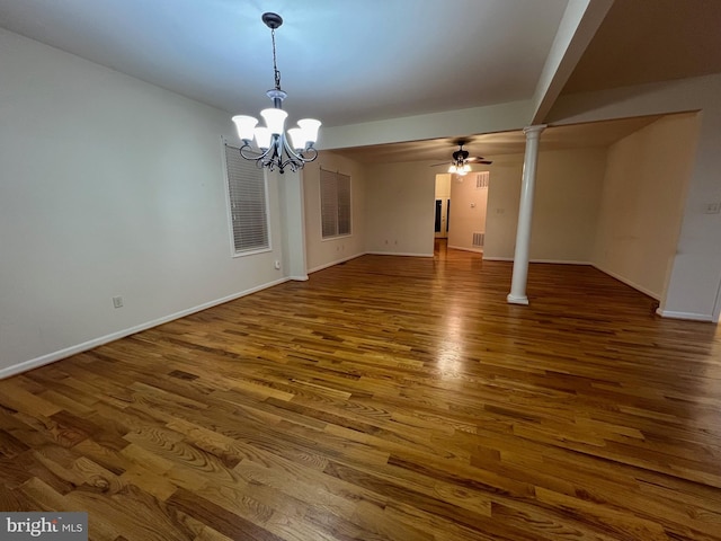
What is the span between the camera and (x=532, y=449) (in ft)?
5.17

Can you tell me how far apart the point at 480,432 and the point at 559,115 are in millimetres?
3785

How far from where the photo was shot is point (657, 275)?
4230mm

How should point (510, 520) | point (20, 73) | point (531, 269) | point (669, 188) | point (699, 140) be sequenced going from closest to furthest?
point (510, 520), point (20, 73), point (699, 140), point (669, 188), point (531, 269)

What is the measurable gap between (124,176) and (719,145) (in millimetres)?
6358

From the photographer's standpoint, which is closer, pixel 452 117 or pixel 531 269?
pixel 452 117

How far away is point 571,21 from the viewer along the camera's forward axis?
1797 millimetres

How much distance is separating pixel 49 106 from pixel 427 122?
409 centimetres

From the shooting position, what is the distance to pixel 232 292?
4387 millimetres

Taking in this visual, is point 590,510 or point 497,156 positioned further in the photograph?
point 497,156

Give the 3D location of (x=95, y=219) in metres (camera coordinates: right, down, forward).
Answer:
(-2.57, -0.50, 2.77)

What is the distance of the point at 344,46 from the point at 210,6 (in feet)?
3.37

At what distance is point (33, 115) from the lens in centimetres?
236

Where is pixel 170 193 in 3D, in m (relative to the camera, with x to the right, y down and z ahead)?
(-2.27, -0.92, 3.41)

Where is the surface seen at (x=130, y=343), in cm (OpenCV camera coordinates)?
(-236, 74, 292)

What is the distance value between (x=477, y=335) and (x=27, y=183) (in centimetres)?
428

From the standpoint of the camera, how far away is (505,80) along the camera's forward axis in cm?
308

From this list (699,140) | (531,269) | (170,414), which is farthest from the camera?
(531,269)

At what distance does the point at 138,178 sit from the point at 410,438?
3.62m

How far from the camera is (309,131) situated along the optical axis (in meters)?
2.42

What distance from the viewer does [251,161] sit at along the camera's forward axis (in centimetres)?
453

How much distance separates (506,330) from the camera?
3.15 meters
